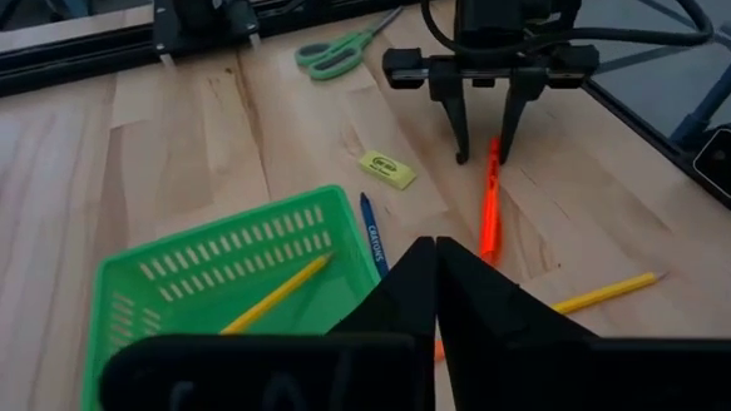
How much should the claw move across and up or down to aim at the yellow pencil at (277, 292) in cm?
9.1 left and 9.6 down
